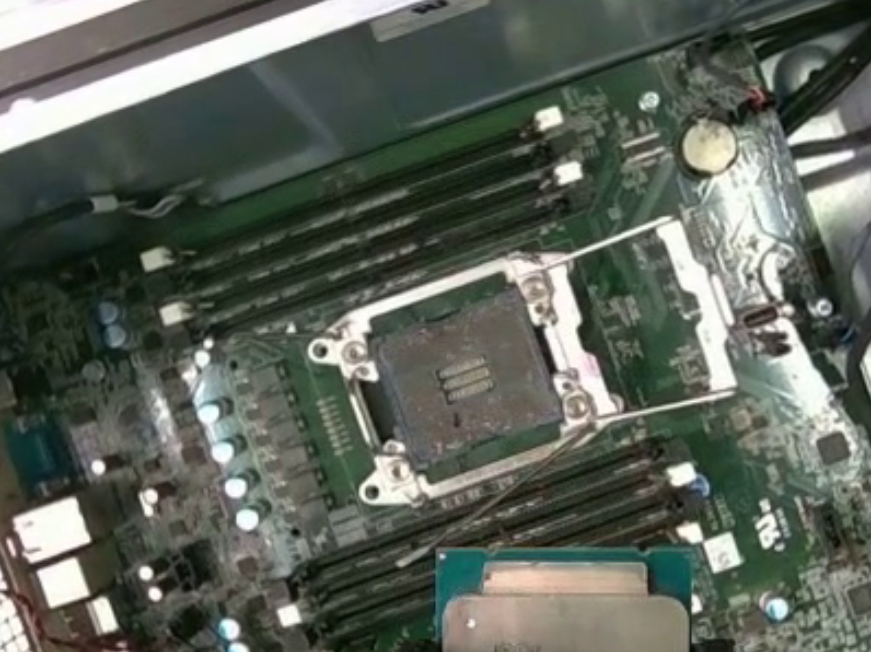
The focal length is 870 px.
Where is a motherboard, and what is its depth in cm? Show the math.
Location: (543, 322)
Endpoints: (122, 625), (832, 396)
Apparent span = sqrt((832 - 122)^2 + (625 - 396)^2) = 746 px
True span ≈ 27.7 cm
Distance from the camera = focal length * true span / apparent span = 870 * 27.7 / 746 = 32.3 cm
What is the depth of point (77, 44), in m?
0.170
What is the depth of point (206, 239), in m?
0.319
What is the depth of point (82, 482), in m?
0.309
